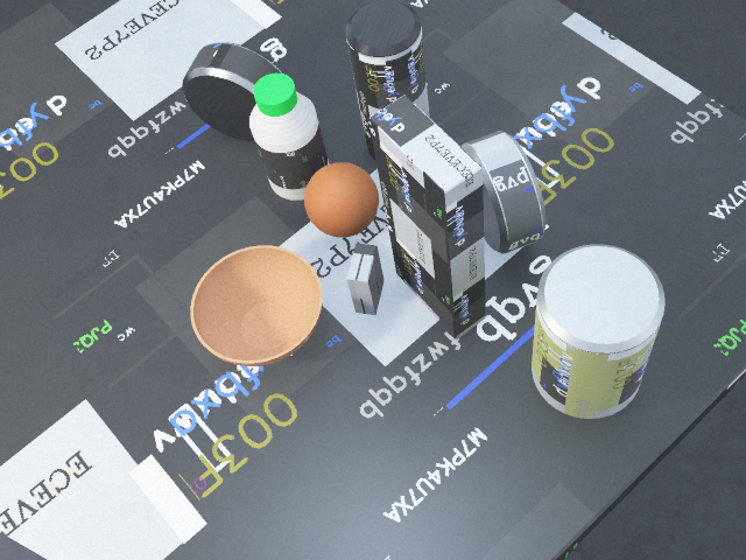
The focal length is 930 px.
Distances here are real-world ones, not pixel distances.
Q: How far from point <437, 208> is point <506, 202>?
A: 112 millimeters
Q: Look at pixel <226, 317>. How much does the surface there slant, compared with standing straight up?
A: 46 deg
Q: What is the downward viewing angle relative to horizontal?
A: 59 deg
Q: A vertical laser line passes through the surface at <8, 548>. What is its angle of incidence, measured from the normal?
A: 90 deg
